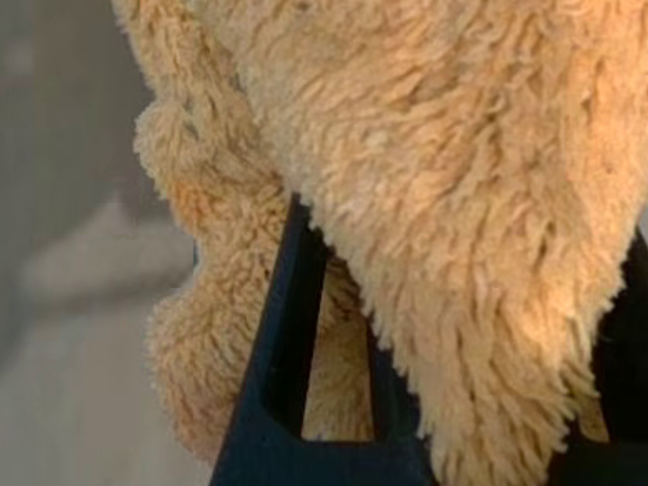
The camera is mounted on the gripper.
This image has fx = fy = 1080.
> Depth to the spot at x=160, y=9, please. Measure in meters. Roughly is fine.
0.14 meters
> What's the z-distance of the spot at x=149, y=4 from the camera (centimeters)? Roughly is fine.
14 centimeters
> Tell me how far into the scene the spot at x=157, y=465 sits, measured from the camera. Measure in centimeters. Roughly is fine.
28 centimeters
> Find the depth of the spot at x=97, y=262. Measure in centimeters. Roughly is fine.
25 centimeters
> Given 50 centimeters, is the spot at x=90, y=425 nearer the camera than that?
Yes
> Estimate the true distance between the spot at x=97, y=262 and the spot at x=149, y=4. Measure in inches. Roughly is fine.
5 inches
